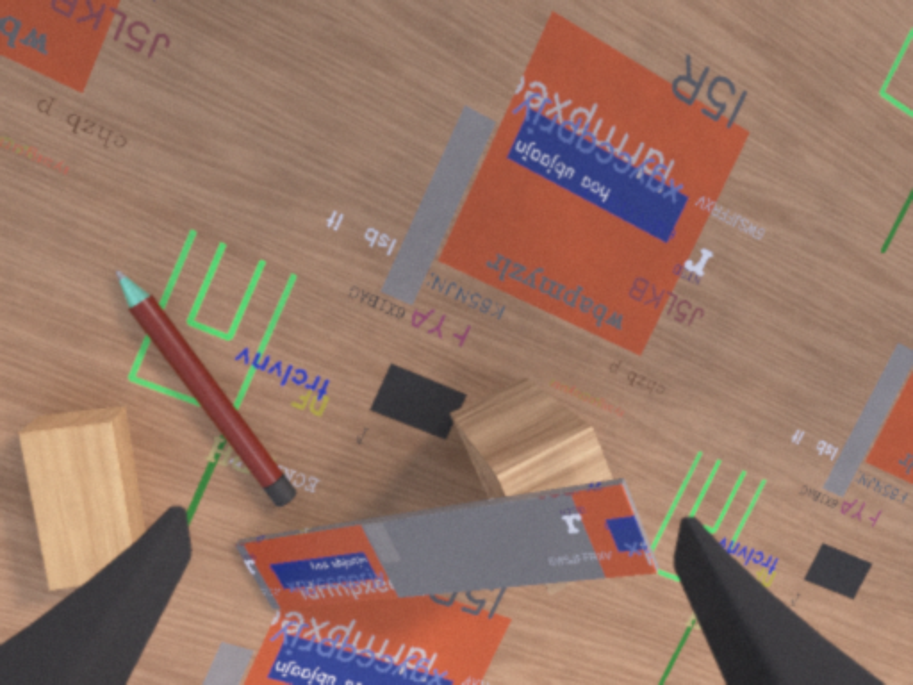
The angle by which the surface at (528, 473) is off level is 1°.
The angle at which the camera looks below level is 73°.
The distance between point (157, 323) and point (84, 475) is 0.078 m.
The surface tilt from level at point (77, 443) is 0°.
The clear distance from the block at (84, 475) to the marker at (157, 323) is 0.031 m.
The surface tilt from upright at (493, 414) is 0°.
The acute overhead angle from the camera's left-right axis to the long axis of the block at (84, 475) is 87°.
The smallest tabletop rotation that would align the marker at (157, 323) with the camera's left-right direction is 59°.
